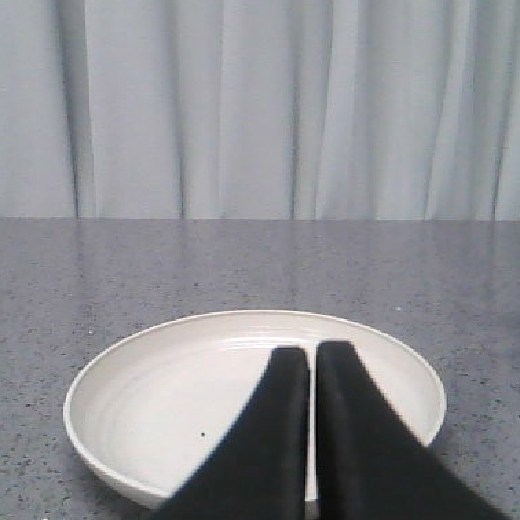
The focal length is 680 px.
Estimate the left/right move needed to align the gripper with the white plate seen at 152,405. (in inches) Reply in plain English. Laterally, the white plate seen at 152,405 lies away from the gripper tips by 3.3 inches to the left.
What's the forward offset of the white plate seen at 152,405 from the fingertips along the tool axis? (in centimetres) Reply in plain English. To be level with the white plate seen at 152,405, the gripper must still advance 21.0 centimetres.
